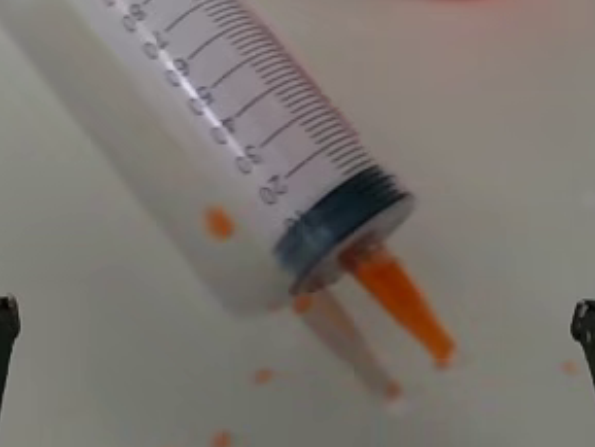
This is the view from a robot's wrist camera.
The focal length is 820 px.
Who's closer to the camera, pixel x=381, y=19 or the syringe at x=204, y=106? Answer: The syringe at x=204, y=106 is the nearer one.
How far do you reckon the syringe at x=204, y=106 is from pixel x=373, y=3? Answer: That's roughly 9.5 cm.
I'd like to know which is nearer the camera: pixel x=373, y=3 or pixel x=318, y=256. Answer: Pixel x=318, y=256 is the nearer one.
For this photo, is pixel x=87, y=64 or pixel x=295, y=204 closer to the camera? Answer: Pretty sure it's pixel x=295, y=204.
Give the depth of pixel x=77, y=200 relative to the camera. Answer: The camera is 21.2 cm from pixel x=77, y=200.
